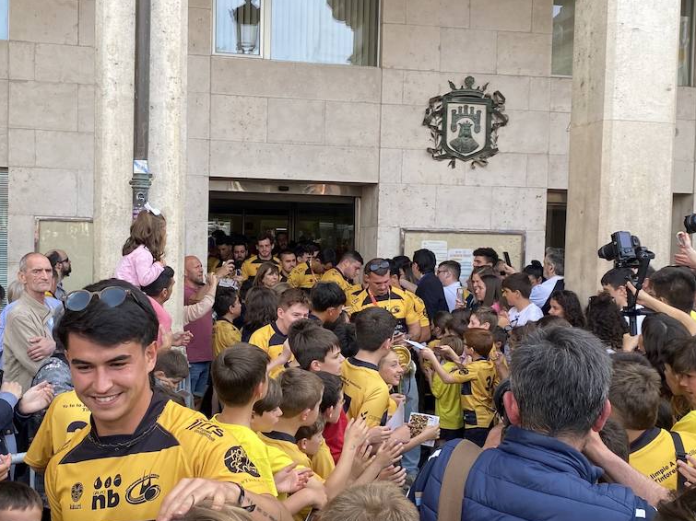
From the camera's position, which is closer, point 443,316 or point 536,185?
point 443,316

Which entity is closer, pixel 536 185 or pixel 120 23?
pixel 120 23

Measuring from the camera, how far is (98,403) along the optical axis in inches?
92.9

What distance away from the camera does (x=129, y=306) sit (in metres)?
2.48

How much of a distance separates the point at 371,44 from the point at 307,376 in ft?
31.6

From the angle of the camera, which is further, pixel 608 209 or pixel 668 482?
pixel 608 209

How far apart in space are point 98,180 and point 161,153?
2.08 ft

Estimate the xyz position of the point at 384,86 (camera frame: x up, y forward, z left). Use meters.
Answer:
(2.50, 12.92, -0.52)

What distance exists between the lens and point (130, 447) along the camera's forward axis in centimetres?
239

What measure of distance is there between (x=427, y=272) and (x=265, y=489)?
30.8 ft

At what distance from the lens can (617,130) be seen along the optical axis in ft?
27.9

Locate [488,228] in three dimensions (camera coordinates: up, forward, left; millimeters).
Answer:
(464, 13294, -2058)

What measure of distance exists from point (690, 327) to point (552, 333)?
9.96ft

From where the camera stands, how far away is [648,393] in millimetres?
3486

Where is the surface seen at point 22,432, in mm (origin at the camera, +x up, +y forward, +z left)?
(-1066, 5411, 2019)

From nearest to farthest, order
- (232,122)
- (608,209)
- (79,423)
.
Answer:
1. (79,423)
2. (608,209)
3. (232,122)

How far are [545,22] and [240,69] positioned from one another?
182 inches

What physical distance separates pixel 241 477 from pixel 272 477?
0.46 metres

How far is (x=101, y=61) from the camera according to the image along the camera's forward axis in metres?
7.99

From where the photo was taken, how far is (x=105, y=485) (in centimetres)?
234

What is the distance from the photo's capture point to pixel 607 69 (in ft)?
28.0

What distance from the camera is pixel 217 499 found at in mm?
2136

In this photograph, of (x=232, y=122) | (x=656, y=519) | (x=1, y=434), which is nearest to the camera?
(x=656, y=519)
